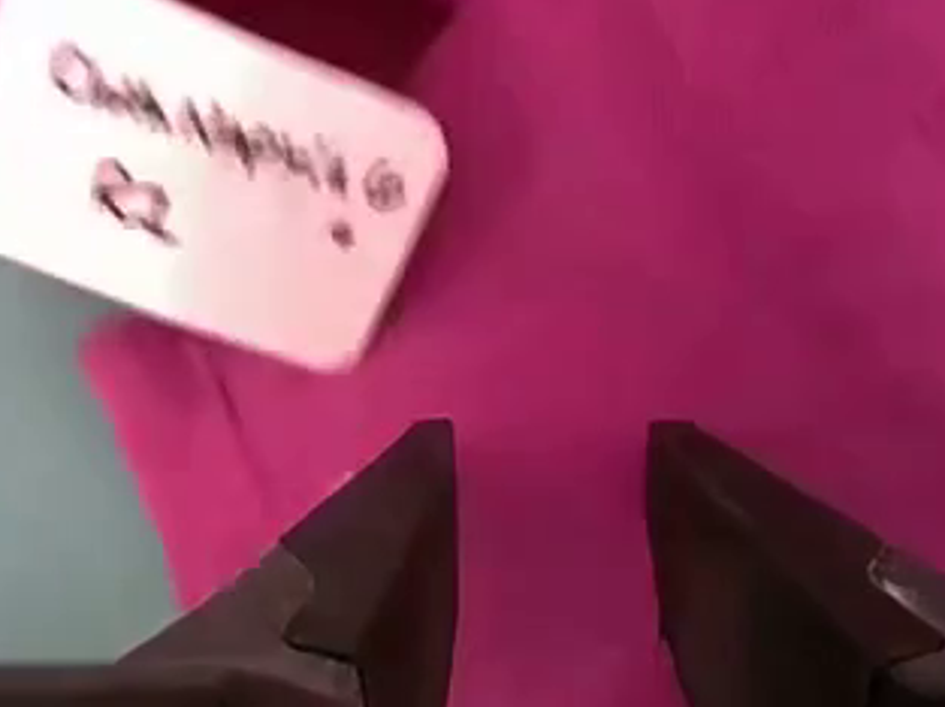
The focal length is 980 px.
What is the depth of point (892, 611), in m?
0.064
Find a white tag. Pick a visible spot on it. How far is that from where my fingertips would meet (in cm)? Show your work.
Where the fingertips would meet: pixel (552, 470), depth ≈ 11.0 cm
White tag: pixel (233, 216), depth ≈ 10.7 cm
Forward = object depth - fingertip depth = 10.7 - 11.0 = -0.3 cm
Right of the fingertips ≈ -3.5 cm
Down from the fingertips ≈ -2.8 cm
Total distance = sqrt(forward^2 + right^2 + down^2) = sqrt((-0.3)^2 + (-3.5)^2 + (-2.8)^2) = 4.5 cm
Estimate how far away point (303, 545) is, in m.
0.075
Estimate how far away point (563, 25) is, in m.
0.116
